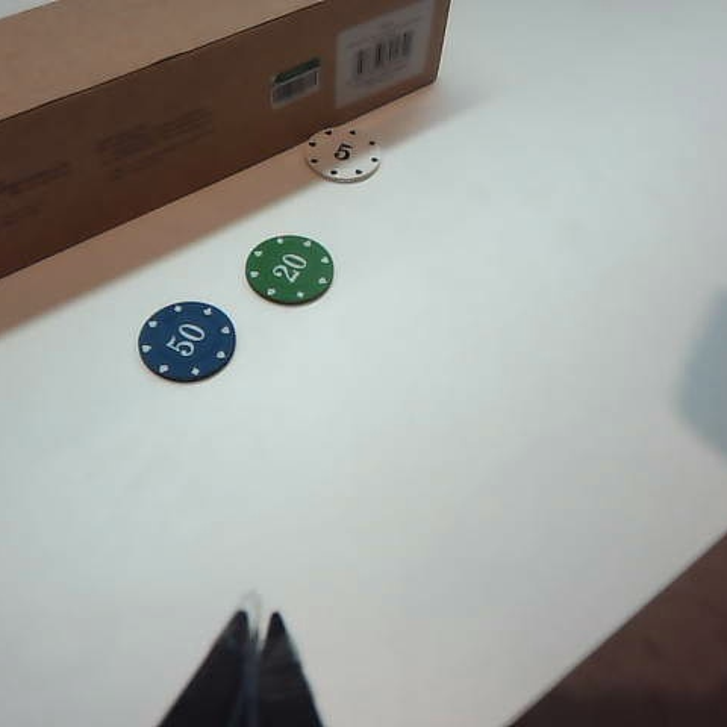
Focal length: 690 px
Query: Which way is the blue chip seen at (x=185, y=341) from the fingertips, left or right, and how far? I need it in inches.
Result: 2 in left.
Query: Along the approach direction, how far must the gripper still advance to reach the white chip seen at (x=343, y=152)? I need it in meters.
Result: 0.29 m along the approach axis.
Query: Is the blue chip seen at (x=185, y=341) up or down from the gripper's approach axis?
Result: Move down.
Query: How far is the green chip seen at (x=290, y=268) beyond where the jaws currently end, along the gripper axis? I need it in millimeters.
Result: Roughly 216 mm.
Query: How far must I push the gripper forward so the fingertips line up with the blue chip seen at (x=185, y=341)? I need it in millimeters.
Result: The blue chip seen at (x=185, y=341): 178 mm.
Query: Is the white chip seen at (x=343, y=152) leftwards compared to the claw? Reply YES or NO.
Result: NO.
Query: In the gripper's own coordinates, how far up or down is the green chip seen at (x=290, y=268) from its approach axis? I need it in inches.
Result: It's 1 in down.
